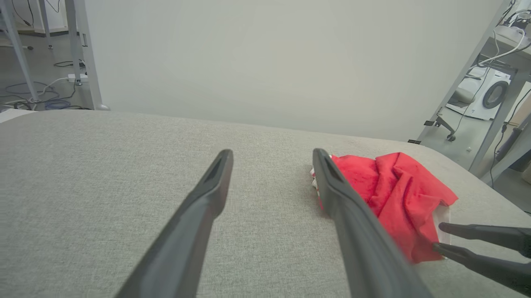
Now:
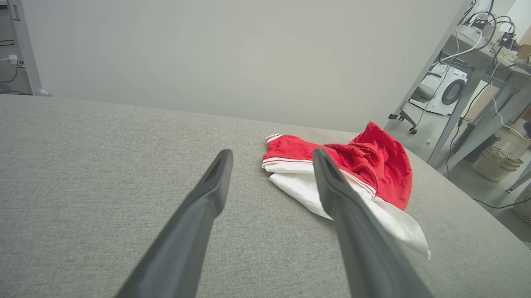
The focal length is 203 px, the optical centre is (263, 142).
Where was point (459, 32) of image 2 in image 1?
[497, 33]
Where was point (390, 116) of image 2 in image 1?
[425, 123]
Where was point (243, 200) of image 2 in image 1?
[289, 202]
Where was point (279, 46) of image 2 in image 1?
[311, 58]
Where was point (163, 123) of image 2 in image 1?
[212, 133]
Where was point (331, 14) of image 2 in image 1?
[362, 25]
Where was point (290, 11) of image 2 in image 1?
[322, 25]
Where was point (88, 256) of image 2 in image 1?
hidden
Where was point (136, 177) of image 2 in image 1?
[197, 179]
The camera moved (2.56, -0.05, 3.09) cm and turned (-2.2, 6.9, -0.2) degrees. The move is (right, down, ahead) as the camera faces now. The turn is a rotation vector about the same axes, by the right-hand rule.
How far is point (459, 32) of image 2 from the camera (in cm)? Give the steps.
Match in image 1: (497, 33)
Lens distortion: too large to triangulate
Depth ≈ 70.6 cm
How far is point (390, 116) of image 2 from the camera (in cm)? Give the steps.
Match in image 1: (425, 123)
Lens distortion: small
Corrected for the turn = (425, 123) rotated by (2.2, -6.9, 0.2) degrees = (389, 117)
Shift in x = 389 - 390 = -1 px, too small to triangulate
Depth ≈ 81.1 cm
